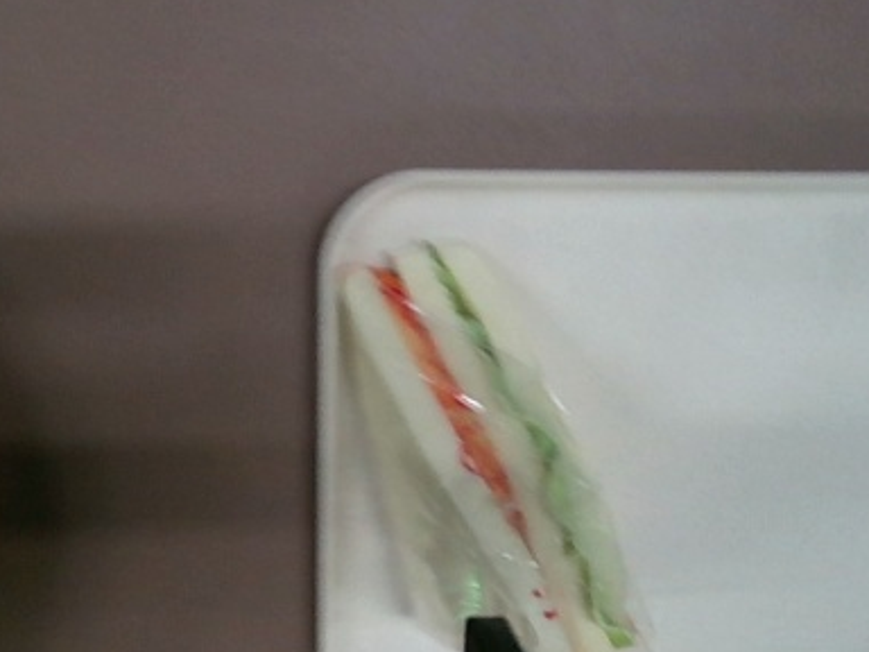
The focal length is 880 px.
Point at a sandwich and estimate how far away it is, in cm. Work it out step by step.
Location: (503, 528)
Edges: (388, 503), (572, 448)
Span in the image = sqrt((572 - 388)^2 + (503 - 448)^2) = 192 px
Physical span: about 7.1 cm
Distance = focal length * physical span / span in the image = 880 * 7.1 / 192 = 32.5 cm
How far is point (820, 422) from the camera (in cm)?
33.0
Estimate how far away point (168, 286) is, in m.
0.31
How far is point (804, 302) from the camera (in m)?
0.32
